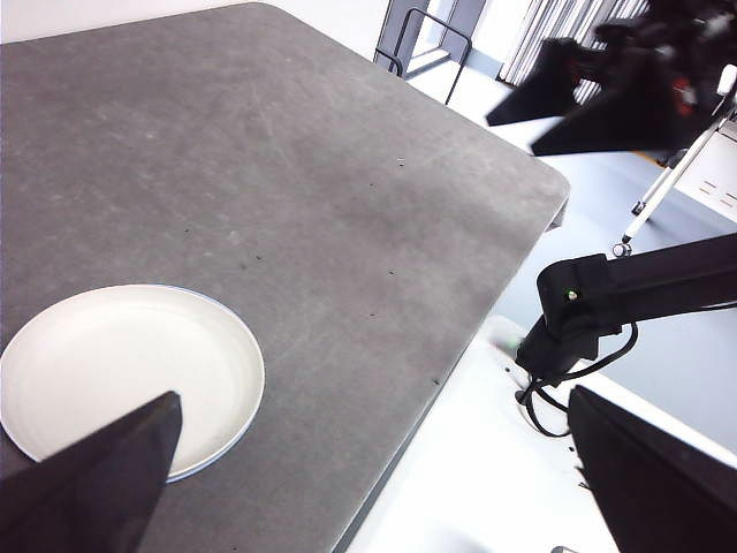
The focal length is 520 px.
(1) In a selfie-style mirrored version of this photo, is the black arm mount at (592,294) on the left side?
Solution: yes
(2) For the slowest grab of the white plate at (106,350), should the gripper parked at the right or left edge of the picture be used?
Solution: right
